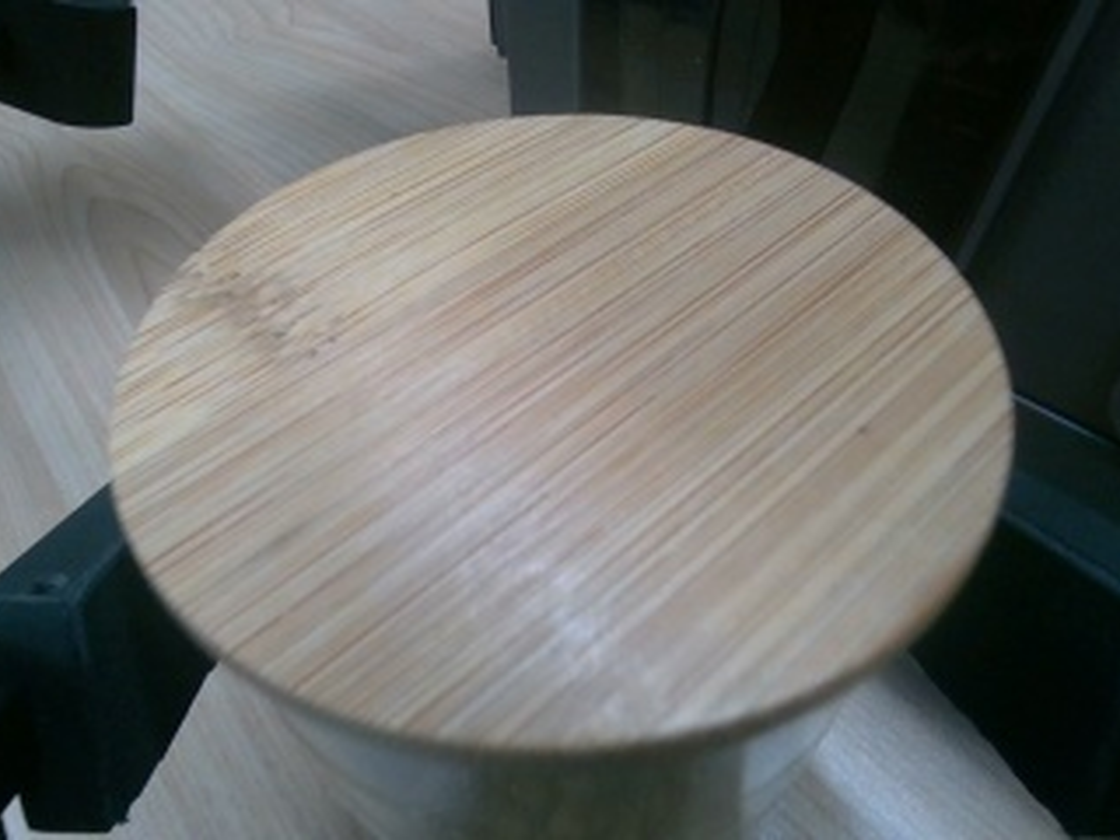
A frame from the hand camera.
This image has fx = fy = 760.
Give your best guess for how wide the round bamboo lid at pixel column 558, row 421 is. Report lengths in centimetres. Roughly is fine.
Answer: 7
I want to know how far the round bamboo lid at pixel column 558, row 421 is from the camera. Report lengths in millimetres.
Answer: 62
